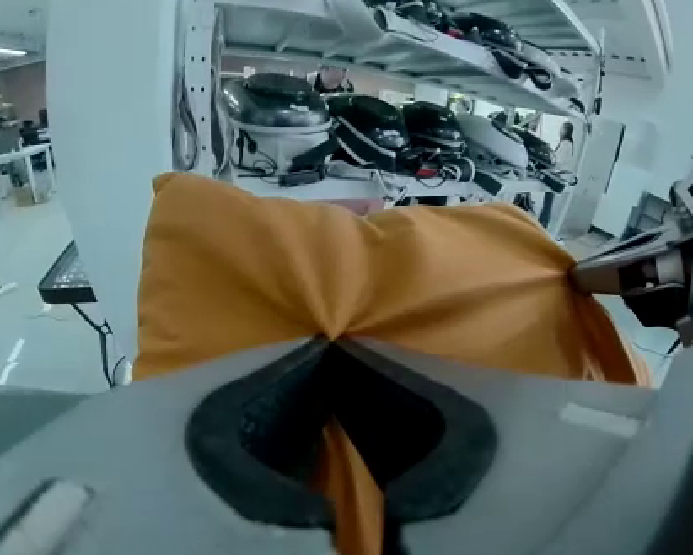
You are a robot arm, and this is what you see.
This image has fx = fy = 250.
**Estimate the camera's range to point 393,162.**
26.0 in or so.

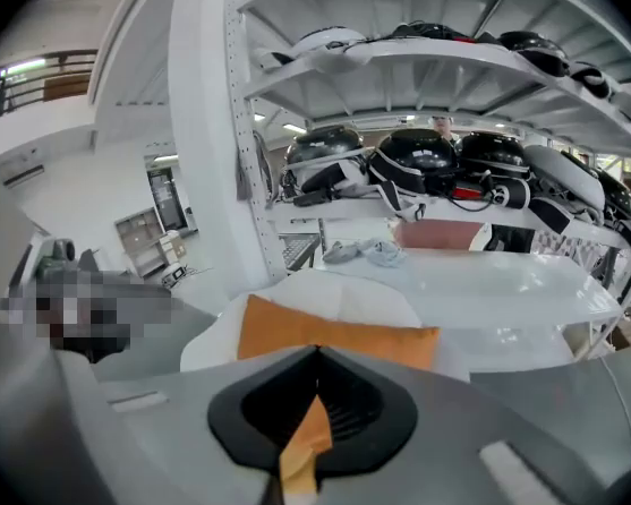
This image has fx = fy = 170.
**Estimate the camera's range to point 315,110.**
28.5 in or so.

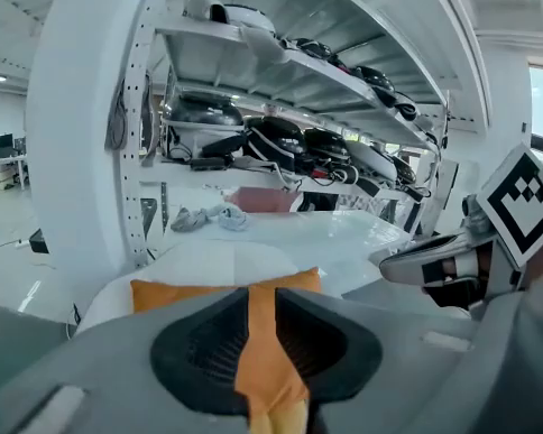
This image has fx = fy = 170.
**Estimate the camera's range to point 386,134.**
42.5 in or so.

